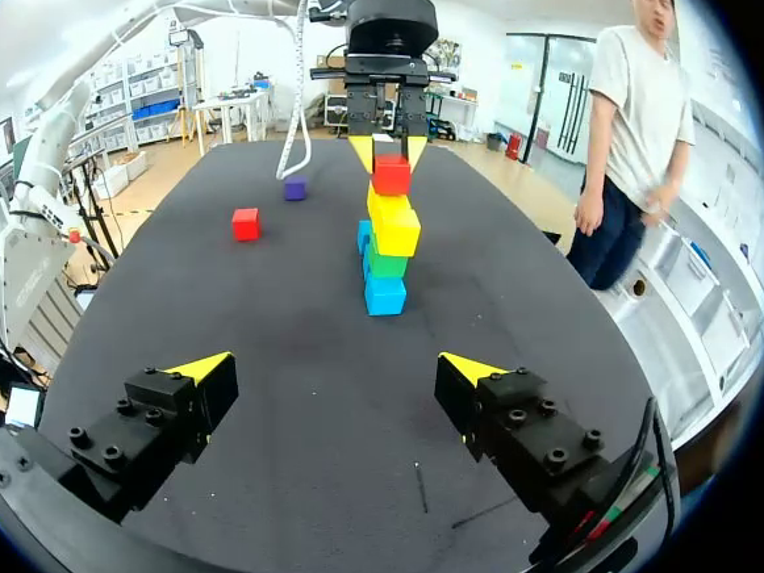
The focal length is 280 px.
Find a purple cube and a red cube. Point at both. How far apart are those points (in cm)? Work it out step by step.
Purple cube: pixel (295, 184), depth: about 40.7 cm
Red cube: pixel (392, 170), depth: about 23.3 cm
Offset in the image plane: about 12.3 cm
Depth offset = 40.7 - 23.3 = 17.4 cm
Distance = sqrt(offset in the image plane^2 + depth offset^2) = sqrt(12.3^2 + 17.4^2) = 21.3 cm
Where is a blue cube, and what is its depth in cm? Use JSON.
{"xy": [383, 292], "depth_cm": 24.1}
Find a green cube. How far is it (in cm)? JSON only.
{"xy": [383, 266], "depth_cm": 23.8}
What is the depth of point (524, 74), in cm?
310.4
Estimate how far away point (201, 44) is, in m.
2.736
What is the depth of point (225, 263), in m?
0.299
